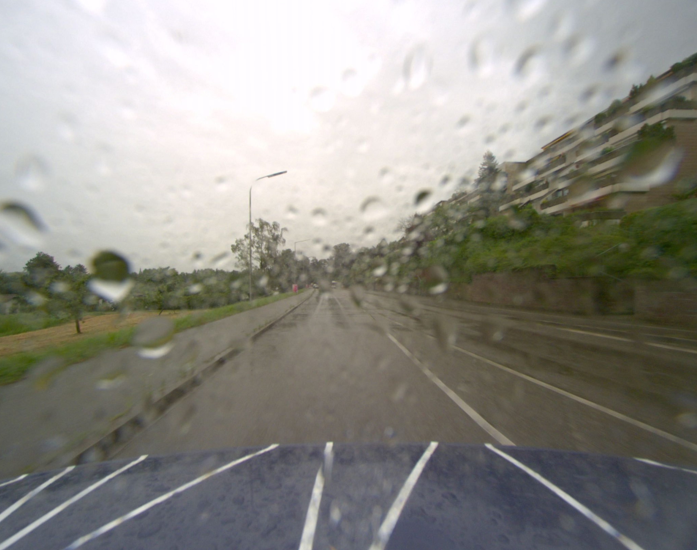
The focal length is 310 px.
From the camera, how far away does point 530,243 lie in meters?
18.2

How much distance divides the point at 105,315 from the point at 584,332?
4744 centimetres

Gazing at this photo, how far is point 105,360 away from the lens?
19.8 feet

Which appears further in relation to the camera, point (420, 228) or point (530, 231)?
point (420, 228)

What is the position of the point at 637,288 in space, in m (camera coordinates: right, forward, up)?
(9.49, 10.80, -0.47)

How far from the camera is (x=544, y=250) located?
16.6m

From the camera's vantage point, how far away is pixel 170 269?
151ft

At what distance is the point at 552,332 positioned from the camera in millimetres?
9741

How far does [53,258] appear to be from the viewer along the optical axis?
6270 centimetres

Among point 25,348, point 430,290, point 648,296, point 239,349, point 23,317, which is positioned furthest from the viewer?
point 23,317

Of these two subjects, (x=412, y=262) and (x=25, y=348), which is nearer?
(x=25, y=348)

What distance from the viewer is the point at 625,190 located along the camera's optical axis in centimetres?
2508

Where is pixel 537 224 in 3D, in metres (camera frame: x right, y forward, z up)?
(11.03, 19.01, 2.93)

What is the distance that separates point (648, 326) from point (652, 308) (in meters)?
0.64

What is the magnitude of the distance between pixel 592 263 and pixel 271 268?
48.2 metres

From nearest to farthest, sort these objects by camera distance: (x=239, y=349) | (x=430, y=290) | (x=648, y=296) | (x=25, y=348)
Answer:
(x=239, y=349) → (x=648, y=296) → (x=25, y=348) → (x=430, y=290)

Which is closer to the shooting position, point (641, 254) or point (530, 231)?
point (641, 254)

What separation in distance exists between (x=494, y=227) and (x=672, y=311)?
13.1 m

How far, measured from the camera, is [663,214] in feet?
33.9

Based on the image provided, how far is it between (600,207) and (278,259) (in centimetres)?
4415

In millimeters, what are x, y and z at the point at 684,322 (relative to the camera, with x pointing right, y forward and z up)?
(9719, 9549, -1411)

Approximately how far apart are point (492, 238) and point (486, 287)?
4.59 meters

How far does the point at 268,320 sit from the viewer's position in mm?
13768
